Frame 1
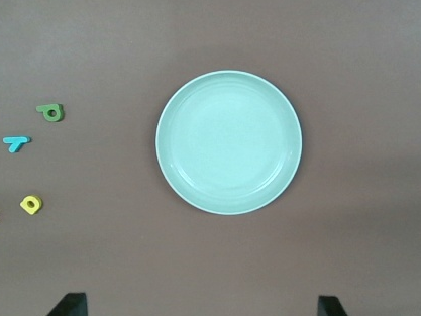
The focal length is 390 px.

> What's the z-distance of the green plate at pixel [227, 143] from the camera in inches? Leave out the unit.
21.7
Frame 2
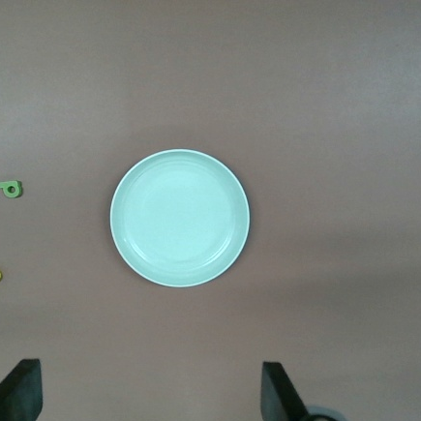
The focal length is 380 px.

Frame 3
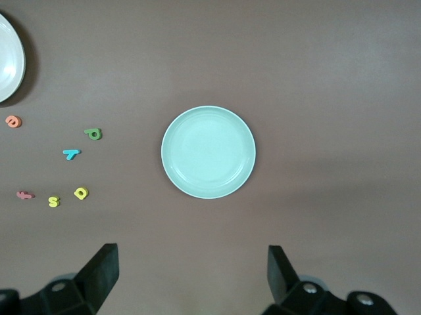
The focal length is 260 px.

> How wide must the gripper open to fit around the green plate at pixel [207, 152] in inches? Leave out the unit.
7.9
